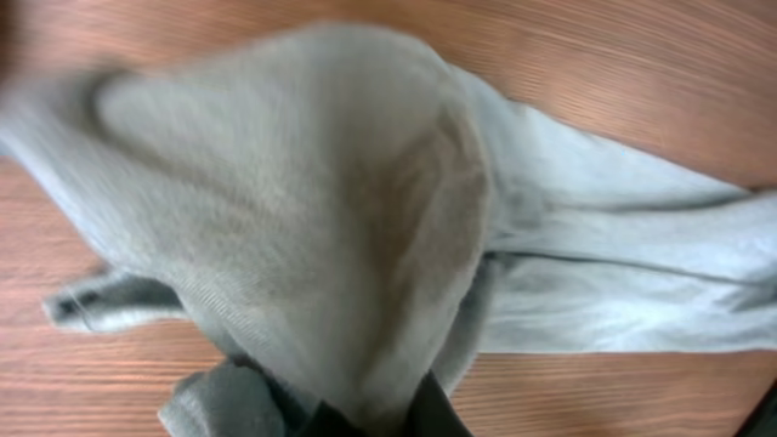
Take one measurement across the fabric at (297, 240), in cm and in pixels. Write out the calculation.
Actual size ≈ 38.6 cm
Endpoints: (73, 285), (676, 166)
Size in pixels = √((676 - 73)² + (285 - 166)²) = 615 px
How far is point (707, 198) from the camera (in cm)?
31.2
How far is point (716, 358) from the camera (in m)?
0.43
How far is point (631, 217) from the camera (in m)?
0.29
